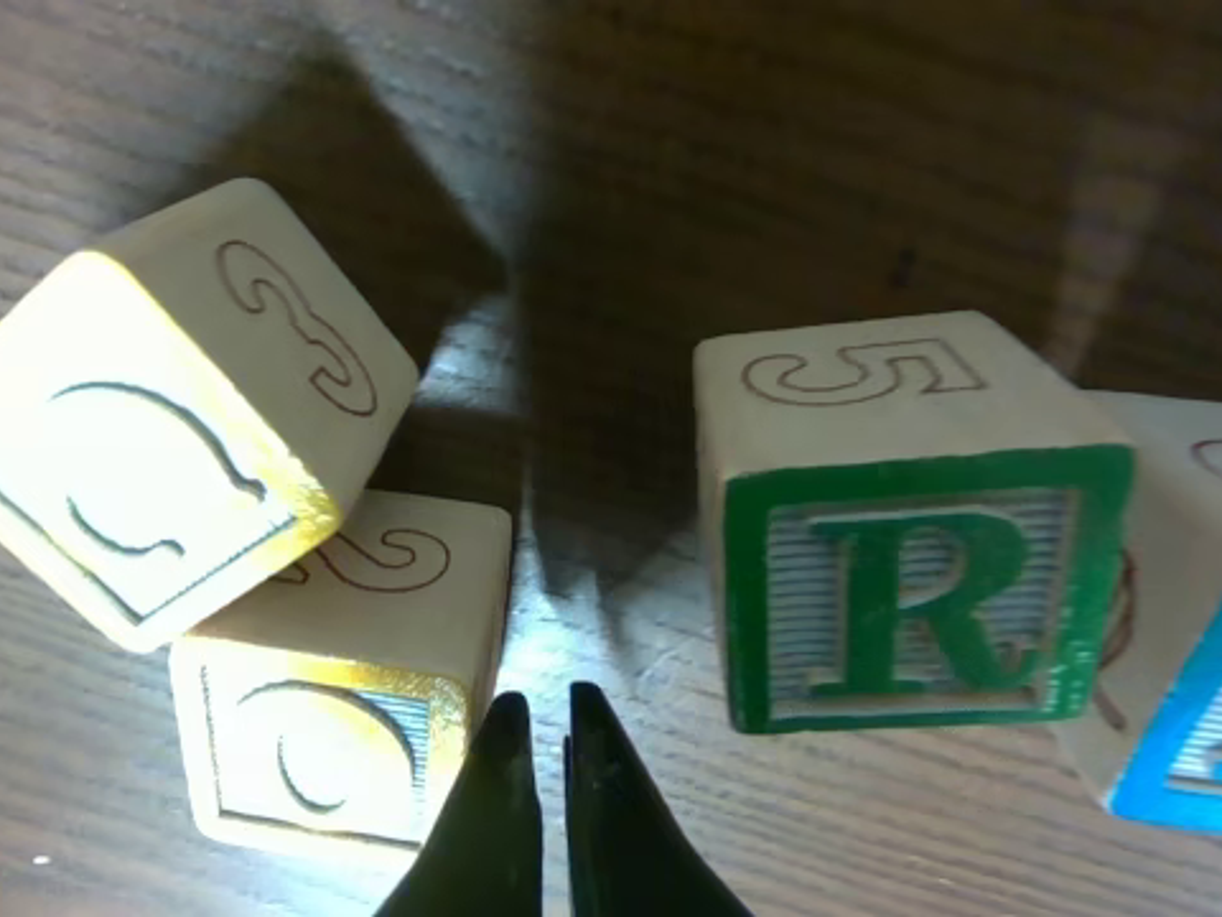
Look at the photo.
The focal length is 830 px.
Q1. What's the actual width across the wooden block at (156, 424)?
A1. about 0.041 metres

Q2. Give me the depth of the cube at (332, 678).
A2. about 0.079 metres

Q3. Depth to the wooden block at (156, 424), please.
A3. about 0.067 metres

